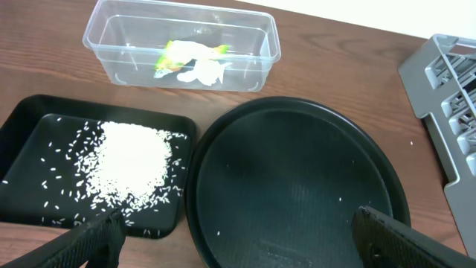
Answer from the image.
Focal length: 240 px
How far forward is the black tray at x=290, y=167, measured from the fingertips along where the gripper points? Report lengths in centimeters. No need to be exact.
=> The black tray at x=290, y=167: 28 centimeters.
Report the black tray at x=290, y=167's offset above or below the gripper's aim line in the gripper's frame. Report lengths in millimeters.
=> Shift 163 millimeters down.
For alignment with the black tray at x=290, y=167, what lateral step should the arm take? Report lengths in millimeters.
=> Around 87 millimeters to the right.
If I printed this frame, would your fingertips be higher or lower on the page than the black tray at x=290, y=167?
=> The fingertips are lower in the frame.
